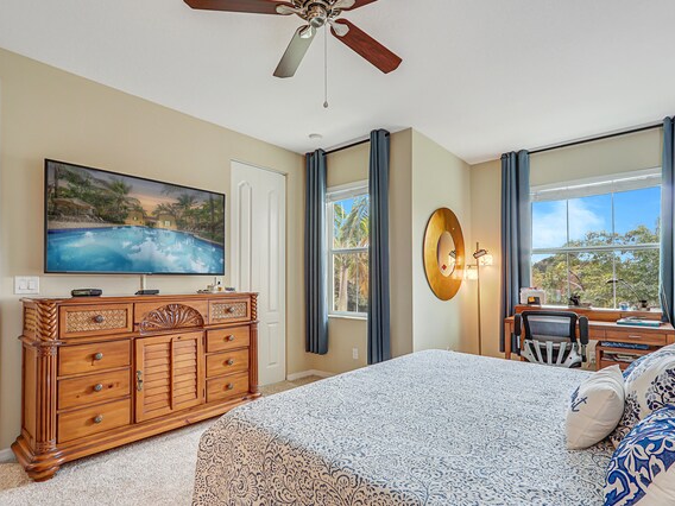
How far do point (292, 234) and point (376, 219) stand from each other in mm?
1110

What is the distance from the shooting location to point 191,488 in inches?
87.8

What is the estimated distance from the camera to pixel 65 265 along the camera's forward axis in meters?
2.74

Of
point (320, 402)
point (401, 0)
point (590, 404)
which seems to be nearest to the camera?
point (590, 404)

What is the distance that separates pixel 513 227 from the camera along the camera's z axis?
456 centimetres

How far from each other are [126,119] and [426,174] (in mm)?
2886

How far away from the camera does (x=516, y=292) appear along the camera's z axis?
14.9 feet

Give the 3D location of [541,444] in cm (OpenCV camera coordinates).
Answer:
(70, 66, 133)

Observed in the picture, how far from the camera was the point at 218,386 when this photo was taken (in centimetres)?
327

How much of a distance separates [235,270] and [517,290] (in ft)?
10.5

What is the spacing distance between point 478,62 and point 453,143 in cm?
171

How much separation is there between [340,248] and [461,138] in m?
1.84

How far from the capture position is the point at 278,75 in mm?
2277

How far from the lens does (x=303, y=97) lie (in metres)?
3.27

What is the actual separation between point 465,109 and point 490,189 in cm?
175

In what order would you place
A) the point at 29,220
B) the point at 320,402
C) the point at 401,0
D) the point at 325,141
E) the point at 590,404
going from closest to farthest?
the point at 590,404, the point at 320,402, the point at 401,0, the point at 29,220, the point at 325,141

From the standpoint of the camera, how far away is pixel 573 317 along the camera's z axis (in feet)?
10.7

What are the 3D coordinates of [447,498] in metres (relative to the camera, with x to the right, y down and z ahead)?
(0.28, 0.63, 1.00)

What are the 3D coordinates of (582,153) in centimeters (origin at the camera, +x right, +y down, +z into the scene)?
(270, -109, 430)

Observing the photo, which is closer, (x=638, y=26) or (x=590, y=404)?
(x=590, y=404)

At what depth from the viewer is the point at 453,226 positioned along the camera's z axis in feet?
15.4

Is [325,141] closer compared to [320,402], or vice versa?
[320,402]

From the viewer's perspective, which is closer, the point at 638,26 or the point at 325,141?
the point at 638,26
